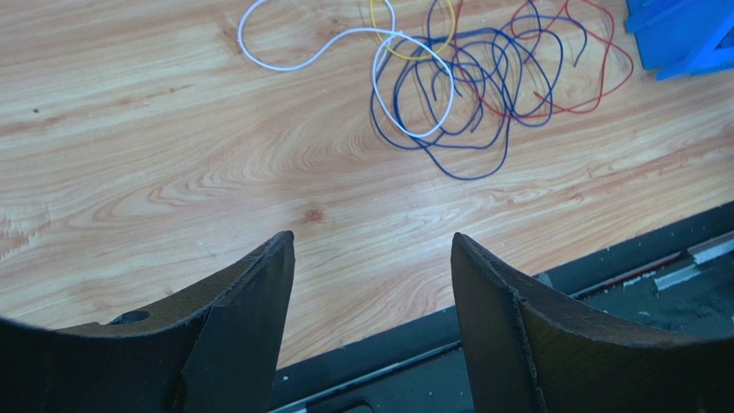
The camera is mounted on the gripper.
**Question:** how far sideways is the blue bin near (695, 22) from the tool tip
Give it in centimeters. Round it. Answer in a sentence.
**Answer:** The left-right offset of the blue bin near (695, 22) with respect to the end effector is 28 cm right.

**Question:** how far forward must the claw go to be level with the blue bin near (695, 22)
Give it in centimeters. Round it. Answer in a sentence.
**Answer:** The fingertips would draw even with the blue bin near (695, 22) after a forward move of 27 cm.

